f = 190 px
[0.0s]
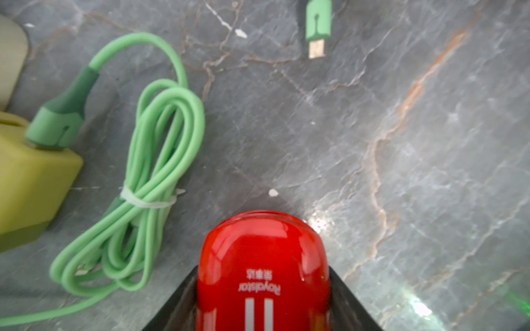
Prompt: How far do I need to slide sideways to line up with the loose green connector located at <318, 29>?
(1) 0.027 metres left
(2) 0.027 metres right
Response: 2

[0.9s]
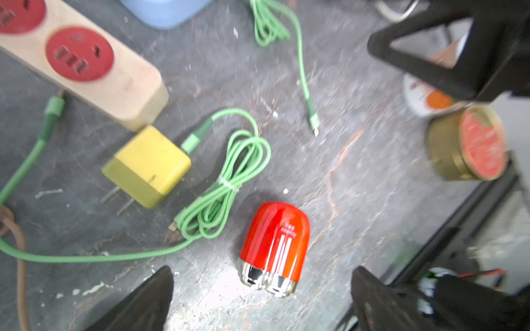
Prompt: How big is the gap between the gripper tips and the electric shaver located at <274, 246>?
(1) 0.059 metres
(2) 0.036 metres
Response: 1

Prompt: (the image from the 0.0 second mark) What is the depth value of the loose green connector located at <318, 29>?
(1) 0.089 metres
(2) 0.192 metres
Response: 1

